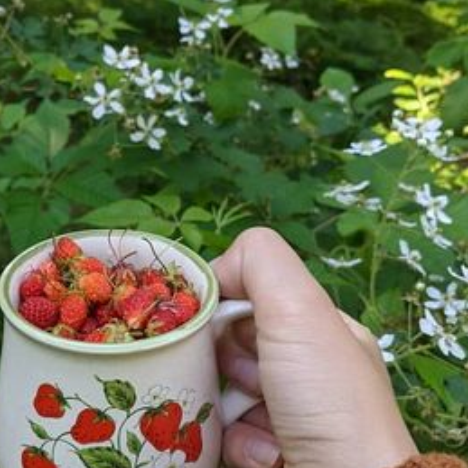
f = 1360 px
Which one is more in the foreground, the mug rim seen at (109,347) or the mug handle seen at (230,393)? Answer in a sentence.
=> The mug rim sits closer.
Can you tell how far the mug seen at (114,407) is from the camera in millimeters? Answer in a sentence.
=> It's roughly 482 millimeters from the lens.
